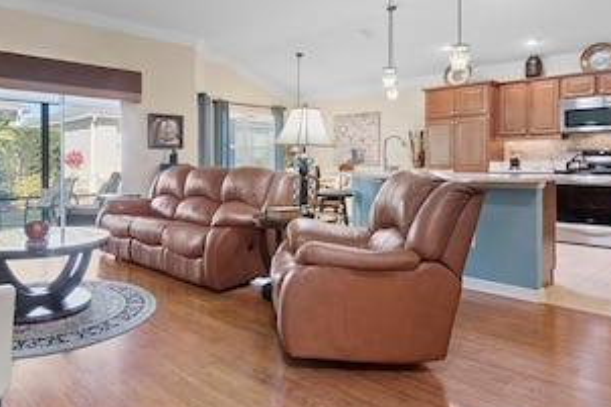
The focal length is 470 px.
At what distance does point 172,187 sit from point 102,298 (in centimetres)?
170

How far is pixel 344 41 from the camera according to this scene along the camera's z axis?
23.3ft

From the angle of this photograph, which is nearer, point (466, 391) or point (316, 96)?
point (466, 391)

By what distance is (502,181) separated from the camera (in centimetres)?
380

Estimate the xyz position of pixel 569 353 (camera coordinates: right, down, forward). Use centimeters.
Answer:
(133, 78, 284)

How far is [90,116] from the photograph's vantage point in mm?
5761

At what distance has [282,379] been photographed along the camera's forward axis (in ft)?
7.45

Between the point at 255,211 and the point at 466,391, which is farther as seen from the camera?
the point at 255,211

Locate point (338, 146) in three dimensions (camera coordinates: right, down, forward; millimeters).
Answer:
(498, -1112, 9369)

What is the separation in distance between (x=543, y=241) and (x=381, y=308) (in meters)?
2.05

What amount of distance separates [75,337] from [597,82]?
265 inches

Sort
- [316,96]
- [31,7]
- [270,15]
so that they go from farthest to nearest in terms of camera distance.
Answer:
[316,96] → [270,15] → [31,7]

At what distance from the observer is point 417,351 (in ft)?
8.11

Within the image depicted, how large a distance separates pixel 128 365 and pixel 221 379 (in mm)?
495

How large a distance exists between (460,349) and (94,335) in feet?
6.76

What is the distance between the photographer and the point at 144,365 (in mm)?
2300

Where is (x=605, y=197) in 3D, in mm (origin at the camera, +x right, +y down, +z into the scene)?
(3296, -94, 6166)

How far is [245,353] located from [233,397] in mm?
479

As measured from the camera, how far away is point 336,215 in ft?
22.0

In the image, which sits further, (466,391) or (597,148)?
(597,148)

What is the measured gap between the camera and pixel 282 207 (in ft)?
11.4

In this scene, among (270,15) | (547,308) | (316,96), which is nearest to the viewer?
(547,308)

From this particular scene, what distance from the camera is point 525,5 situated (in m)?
5.81
